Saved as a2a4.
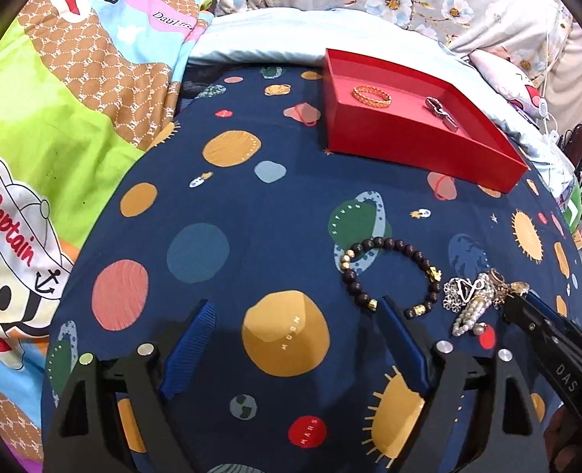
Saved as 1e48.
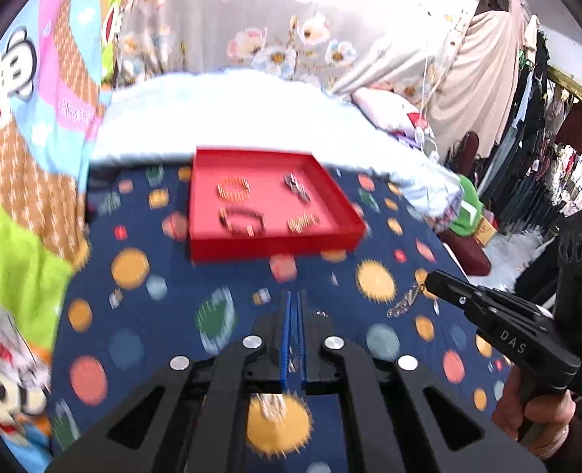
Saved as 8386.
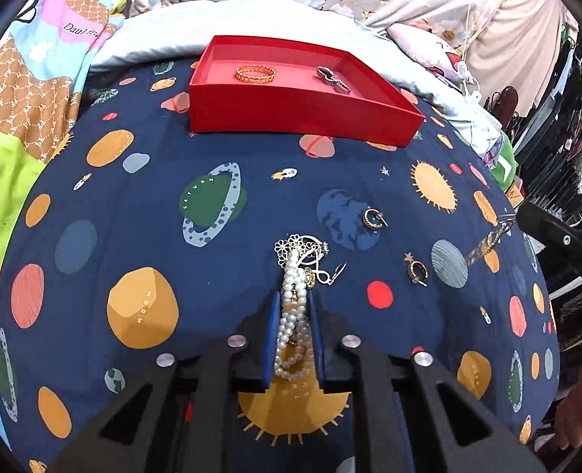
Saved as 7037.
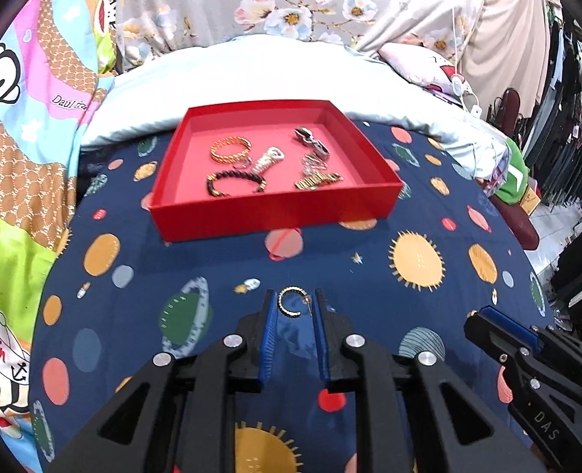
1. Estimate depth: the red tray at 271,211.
8.2 in
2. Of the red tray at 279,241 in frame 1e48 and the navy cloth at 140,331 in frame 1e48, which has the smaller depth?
the navy cloth
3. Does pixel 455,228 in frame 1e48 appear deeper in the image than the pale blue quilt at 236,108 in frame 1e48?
yes
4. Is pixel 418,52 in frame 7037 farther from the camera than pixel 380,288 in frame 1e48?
yes
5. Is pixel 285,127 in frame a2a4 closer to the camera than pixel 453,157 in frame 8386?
yes
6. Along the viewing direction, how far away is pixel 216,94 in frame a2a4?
10.5 in
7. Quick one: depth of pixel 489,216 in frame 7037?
11.3 in
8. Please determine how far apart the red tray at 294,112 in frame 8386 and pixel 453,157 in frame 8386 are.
10.6 in
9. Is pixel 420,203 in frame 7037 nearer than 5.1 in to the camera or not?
no
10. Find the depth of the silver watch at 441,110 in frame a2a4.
10.9 in
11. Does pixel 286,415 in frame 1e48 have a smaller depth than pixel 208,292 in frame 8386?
no
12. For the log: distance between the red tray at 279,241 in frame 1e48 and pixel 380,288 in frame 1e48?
6.5 in
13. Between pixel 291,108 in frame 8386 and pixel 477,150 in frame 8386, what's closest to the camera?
pixel 291,108 in frame 8386
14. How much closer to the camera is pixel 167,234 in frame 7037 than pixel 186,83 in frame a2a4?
6.9 in
